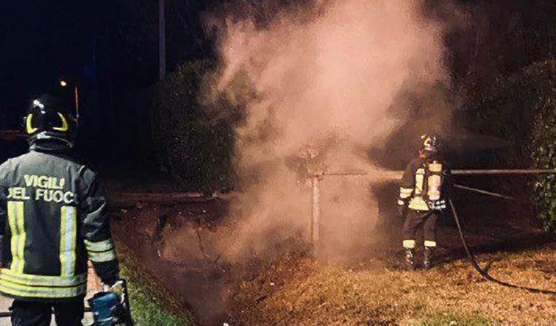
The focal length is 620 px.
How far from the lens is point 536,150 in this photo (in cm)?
952

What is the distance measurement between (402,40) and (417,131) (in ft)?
8.59

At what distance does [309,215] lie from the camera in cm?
968

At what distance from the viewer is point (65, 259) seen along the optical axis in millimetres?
3489

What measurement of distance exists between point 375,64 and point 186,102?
13.3ft

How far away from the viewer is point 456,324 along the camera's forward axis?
602 centimetres

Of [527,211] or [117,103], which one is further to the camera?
[117,103]

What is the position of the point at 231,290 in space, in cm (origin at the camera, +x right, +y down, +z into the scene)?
(-67, 182, 886)

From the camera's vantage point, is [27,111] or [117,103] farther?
[117,103]

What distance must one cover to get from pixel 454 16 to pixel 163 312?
11539 mm

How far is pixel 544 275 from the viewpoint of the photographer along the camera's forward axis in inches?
291

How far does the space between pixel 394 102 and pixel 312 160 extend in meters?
4.25

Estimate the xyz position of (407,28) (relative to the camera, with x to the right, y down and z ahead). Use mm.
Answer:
(2557, -2677, 12482)

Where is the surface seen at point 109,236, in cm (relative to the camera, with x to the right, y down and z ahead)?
(-97, 42, 353)

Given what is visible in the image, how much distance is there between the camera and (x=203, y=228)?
427 inches

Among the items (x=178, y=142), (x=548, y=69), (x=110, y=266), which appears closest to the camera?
(x=110, y=266)

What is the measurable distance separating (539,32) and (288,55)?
21.0 ft

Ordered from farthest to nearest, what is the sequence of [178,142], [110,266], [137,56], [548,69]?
1. [137,56]
2. [178,142]
3. [548,69]
4. [110,266]

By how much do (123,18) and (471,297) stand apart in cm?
1898

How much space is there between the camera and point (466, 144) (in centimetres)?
1336

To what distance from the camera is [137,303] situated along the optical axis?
630 centimetres

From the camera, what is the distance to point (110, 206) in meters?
12.2

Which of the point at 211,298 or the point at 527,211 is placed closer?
the point at 211,298
